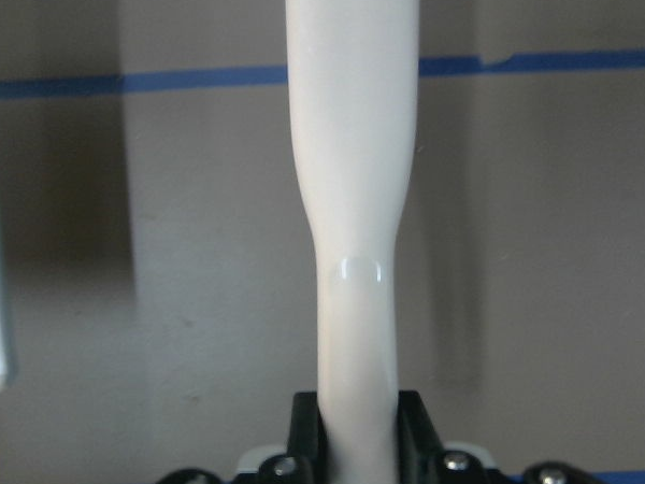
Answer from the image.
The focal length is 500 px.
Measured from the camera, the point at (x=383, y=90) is 159 mm away.
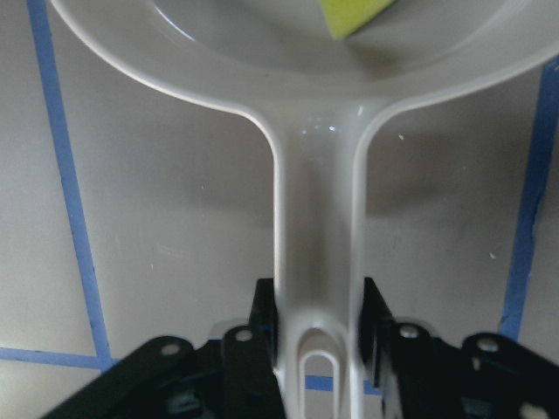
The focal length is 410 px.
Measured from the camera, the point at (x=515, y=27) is 154 mm away.
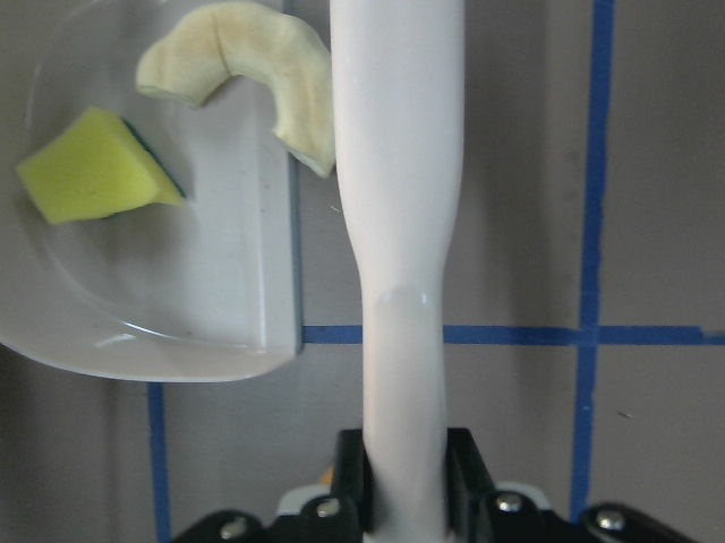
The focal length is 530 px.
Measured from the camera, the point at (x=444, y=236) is 165 mm away.
